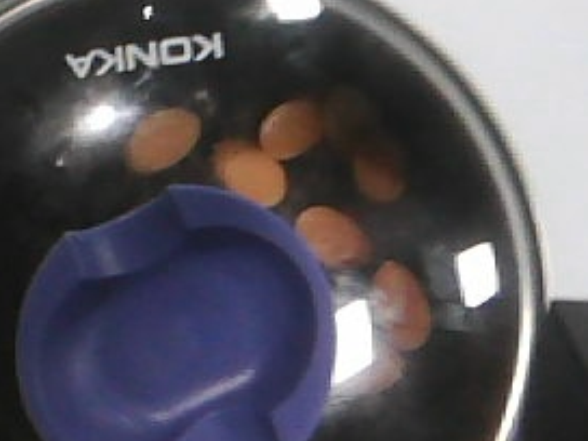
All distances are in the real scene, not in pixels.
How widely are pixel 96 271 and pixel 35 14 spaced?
0.078 meters

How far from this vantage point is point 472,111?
25.4 cm

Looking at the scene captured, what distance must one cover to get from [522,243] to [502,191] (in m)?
0.013

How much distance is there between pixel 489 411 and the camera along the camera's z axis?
10.27 inches

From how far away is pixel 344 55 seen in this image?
25.2 centimetres

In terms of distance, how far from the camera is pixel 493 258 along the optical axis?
25.8 cm

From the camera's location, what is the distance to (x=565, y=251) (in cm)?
35.0

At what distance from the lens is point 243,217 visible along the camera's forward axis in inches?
8.07

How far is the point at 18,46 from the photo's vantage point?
0.250 meters

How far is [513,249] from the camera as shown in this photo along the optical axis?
257 mm

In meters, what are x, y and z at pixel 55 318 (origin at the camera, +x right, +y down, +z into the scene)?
(-0.046, 0.019, 0.204)

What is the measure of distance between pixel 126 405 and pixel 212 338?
0.83 inches

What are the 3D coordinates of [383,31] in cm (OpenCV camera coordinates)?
(2.2, -4.5, 25.2)

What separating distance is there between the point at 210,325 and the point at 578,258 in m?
0.175

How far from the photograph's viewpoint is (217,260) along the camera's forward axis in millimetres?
210

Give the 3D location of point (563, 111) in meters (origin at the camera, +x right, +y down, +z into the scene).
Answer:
(0.087, -0.036, 0.348)
